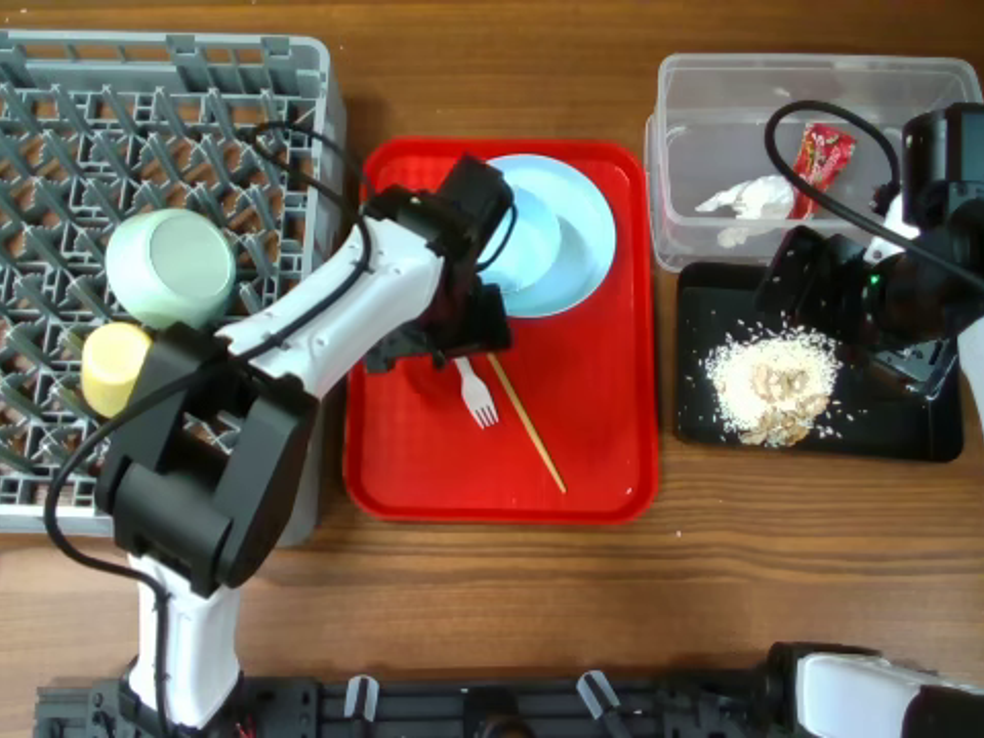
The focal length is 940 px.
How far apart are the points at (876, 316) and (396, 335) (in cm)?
38.5
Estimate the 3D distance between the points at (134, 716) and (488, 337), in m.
0.404
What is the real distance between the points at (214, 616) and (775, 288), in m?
0.434
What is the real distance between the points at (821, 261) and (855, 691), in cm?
28.0
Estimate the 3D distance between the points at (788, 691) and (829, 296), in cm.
29.6
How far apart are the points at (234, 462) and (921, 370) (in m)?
0.454
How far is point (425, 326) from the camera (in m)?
0.762
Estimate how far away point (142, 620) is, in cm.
59.1
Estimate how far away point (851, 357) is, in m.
0.643
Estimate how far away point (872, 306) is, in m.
0.588
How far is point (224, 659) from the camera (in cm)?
65.7
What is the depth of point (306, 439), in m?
0.489
